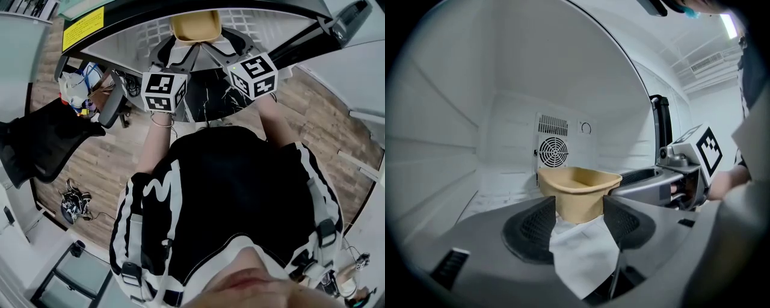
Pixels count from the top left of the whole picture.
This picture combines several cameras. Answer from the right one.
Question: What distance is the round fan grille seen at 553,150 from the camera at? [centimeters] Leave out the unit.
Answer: 23

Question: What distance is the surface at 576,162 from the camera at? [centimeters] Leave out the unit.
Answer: 30

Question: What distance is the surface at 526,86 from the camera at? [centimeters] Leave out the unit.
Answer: 15

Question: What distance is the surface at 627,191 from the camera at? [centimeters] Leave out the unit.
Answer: 9

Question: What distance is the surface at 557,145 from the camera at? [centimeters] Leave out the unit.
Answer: 24

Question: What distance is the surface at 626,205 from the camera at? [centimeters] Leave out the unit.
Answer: 6

